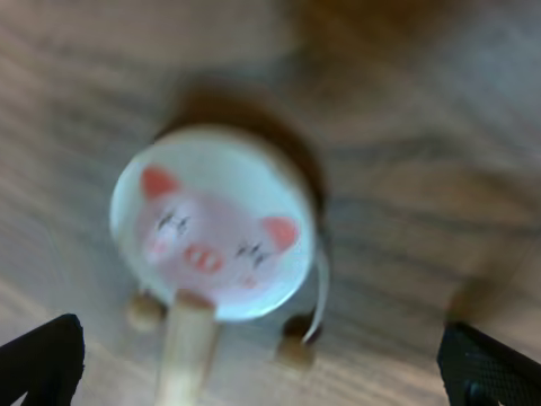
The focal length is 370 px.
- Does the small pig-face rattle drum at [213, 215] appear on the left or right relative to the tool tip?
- Left
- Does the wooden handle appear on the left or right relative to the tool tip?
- Left
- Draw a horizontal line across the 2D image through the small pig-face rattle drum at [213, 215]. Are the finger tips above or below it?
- Below
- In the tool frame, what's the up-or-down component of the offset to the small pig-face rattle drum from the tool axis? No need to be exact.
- Up: 0.03 metres
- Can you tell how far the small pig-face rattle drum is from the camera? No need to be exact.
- 0.09 metres
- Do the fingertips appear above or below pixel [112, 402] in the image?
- Above
